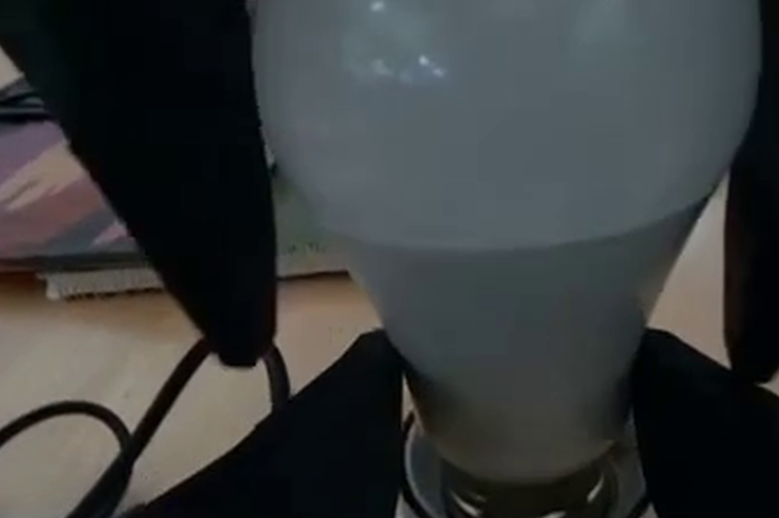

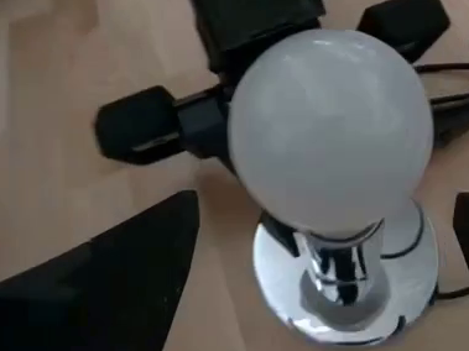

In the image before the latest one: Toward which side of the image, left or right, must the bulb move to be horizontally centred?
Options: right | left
left
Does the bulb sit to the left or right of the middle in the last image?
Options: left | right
right
